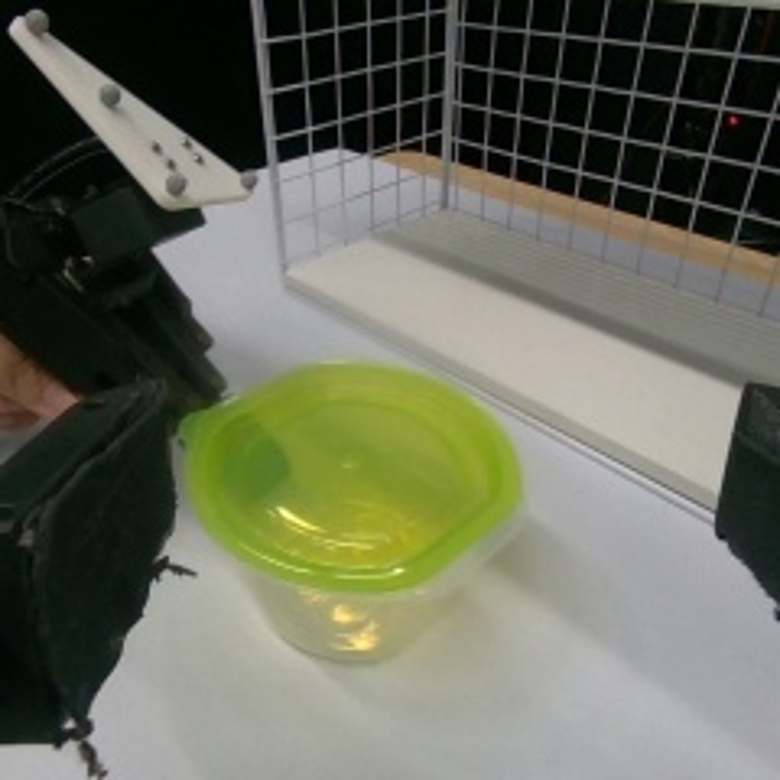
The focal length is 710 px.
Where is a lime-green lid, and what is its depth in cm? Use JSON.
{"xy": [355, 472], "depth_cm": 23.7}
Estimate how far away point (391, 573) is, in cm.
19.3
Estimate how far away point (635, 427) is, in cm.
31.7
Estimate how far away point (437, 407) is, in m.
0.252
